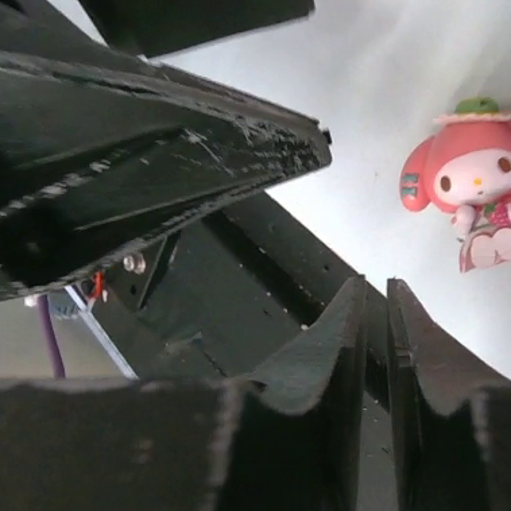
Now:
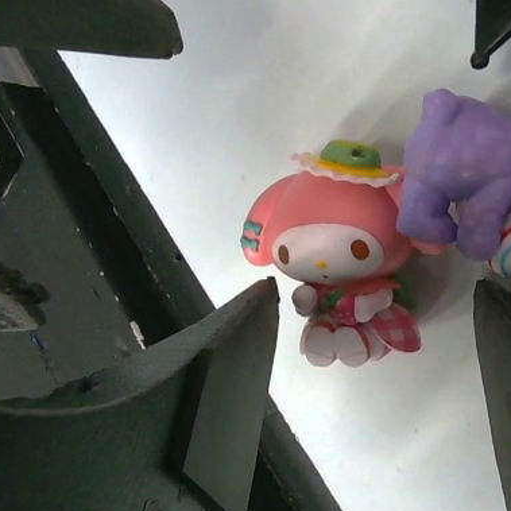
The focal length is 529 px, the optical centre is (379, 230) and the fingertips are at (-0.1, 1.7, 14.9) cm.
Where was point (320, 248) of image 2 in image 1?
[475, 169]
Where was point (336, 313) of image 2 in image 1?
[492, 221]
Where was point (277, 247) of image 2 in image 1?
[438, 180]
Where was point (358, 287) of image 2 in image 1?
[505, 199]
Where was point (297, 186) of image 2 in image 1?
[442, 135]
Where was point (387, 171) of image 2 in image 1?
[506, 113]
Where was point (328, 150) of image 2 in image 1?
[460, 106]
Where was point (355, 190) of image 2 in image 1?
[491, 125]
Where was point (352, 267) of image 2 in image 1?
[500, 180]
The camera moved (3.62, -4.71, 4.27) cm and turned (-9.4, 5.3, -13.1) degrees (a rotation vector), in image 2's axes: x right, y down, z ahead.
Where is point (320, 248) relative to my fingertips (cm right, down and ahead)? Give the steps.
Same point in image 1: (475, 169)
Lens distortion: small
Corrected for the turn = (475, 169) rotated by (9.4, -5.3, 13.1) degrees = (449, 99)
Parallax in y = 99 − 248 = -149 px
Pixels from centre = 99 − 230 = -131 px
Depth = (focal length × move down − pixels from centre × move ahead) ÷ parallax = (529 × (-4.71) − (-131) × 4.27) ÷ (-149) = (-2491.59 − (-559.37)) ÷ (-149) = -1932.22 ÷ (-149) = 13.0 cm
Right of the camera = (x − centre x) × depth ÷ focal length = (320 − 379) × 13.0 ÷ 529 = -1.4 cm
Down from the camera = (y − centre y) × depth ÷ focal length = (248 − 230) × 13.0 ÷ 529 = 0.4 cm
From the fingertips = (right, down, depth) − fingertips = (-1.4, 0.4, 13.0) − (-0.1, 1.7, 14.9) = (-1.3, -1.3, -1.9) cm
Would closing now pinch that exact spot? no
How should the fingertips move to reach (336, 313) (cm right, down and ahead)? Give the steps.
Same point in image 1: (492, 221)
Lens distortion: small
Corrected for the turn = (492, 221) rotated by (9.4, -5.3, 13.1) degrees = (452, 155)
Parallax in y = 155 − 313 = -158 px
Pixels from centre = 155 − 230 = -75 px
Depth = (focal length × move down − pixels from centre × move ahead) ÷ parallax = (529 × (-4.71) − (-75) × 4.27) ÷ (-158) = (-2491.59 − (-320.25)) ÷ (-158) = -2171.34 ÷ (-158) = 13.7 cm
Right of the camera = (x − centre x) × depth ÷ focal length = (336 − 379) × 13.7 ÷ 529 = -1.1 cm
Down from the camera = (y − centre y) × depth ÷ focal length = (313 − 230) × 13.7 ÷ 529 = 2.1 cm
From the fingertips = (right, down, depth) − fingertips = (-1.1, 2.1, 13.7) − (-0.1, 1.7, 14.9) = (-1.0, 0.4, -1.2) cm
Would closing now pinch that exact spot? yes
